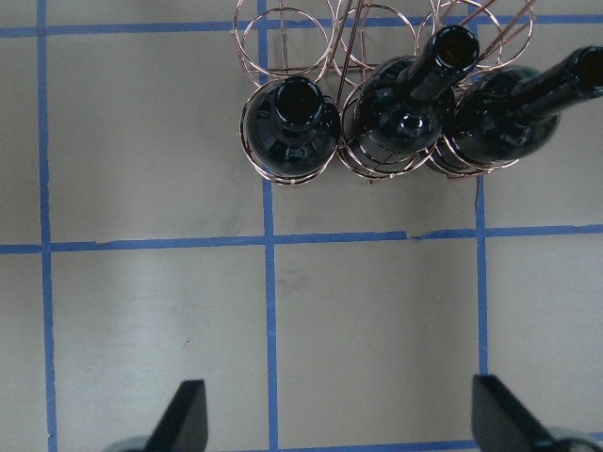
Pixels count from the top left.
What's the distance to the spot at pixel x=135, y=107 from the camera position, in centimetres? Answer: About 47.9cm.
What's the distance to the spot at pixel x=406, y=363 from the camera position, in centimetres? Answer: About 48.9cm.
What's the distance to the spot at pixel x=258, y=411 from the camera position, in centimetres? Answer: About 48.5cm.
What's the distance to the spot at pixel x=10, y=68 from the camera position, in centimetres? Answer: About 47.5cm.
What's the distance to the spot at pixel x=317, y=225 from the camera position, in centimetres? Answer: About 48.6cm.
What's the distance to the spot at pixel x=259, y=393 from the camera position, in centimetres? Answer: About 48.5cm.
